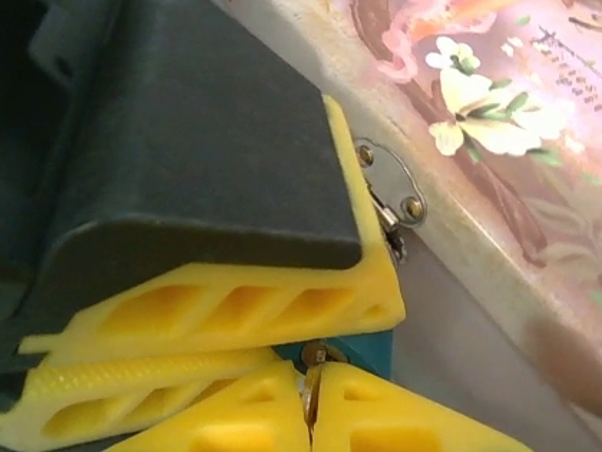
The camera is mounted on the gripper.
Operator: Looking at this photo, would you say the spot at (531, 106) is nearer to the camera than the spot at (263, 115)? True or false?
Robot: false
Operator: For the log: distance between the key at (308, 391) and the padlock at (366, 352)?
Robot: It's about 0.7 in.
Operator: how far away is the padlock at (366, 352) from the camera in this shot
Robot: 3.9 in from the camera.
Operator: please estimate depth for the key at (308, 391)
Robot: Maybe 3.3 in.
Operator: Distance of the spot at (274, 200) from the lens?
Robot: That's 2.4 in.
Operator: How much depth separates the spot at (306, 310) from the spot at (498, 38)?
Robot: The gap is 2.2 in.
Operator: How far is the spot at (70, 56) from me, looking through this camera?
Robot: The spot at (70, 56) sits about 2.5 in away.
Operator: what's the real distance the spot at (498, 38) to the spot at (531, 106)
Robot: Just about 0.9 in.
